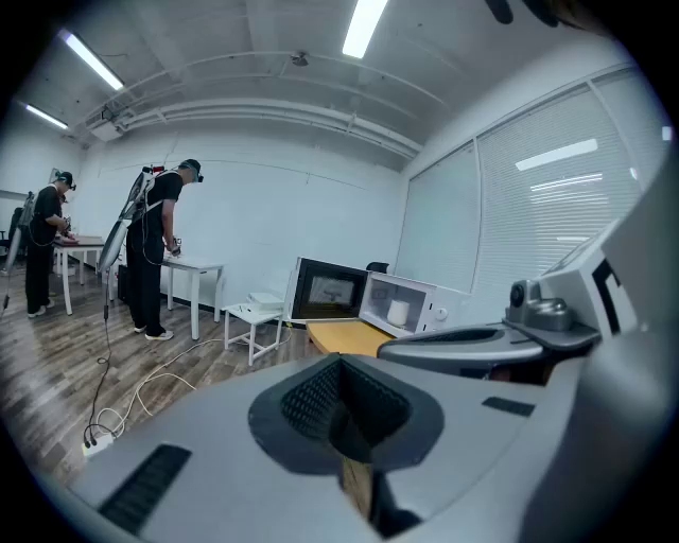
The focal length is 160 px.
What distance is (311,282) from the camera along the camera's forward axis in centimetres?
61.3

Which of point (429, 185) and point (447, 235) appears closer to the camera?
point (447, 235)

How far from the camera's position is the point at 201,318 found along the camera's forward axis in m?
1.67

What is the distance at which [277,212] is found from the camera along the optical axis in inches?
79.36

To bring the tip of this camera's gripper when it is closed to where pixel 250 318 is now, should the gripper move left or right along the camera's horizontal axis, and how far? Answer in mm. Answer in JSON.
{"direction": "left", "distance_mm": 756}

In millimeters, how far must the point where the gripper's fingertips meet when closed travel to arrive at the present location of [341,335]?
520

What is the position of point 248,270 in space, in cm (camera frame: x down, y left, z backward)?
(-3.2, 121.8, -198.6)

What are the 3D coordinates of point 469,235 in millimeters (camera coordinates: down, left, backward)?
(-304, -1053, -1071)

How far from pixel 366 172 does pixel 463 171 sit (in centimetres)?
146.0

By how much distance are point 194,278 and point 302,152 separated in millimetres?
2188

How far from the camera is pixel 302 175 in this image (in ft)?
6.73

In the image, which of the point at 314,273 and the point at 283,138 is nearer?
the point at 314,273

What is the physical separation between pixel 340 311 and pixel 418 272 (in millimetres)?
1333

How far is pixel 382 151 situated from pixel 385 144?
0.47 m

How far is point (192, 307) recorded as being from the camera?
1237 millimetres

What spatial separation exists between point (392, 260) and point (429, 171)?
1307 millimetres

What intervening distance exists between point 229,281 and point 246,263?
1.163 ft

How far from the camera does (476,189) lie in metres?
0.98

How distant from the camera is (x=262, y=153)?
6.238 feet

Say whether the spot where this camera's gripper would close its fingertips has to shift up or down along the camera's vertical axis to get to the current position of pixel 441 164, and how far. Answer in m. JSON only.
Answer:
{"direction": "up", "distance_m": 1.249}

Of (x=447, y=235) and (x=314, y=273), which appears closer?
(x=314, y=273)

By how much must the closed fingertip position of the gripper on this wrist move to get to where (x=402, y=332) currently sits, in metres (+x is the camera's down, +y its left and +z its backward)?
(0.196, -0.258, -0.514)

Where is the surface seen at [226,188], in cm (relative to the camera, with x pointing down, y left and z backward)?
(-121.3, 160.2, -184.0)

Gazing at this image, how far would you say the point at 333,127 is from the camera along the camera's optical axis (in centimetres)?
171.8

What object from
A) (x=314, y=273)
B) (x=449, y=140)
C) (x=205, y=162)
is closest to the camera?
(x=314, y=273)

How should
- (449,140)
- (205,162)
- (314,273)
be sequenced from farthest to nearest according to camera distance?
1. (205,162)
2. (449,140)
3. (314,273)

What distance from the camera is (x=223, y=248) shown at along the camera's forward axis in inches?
74.43
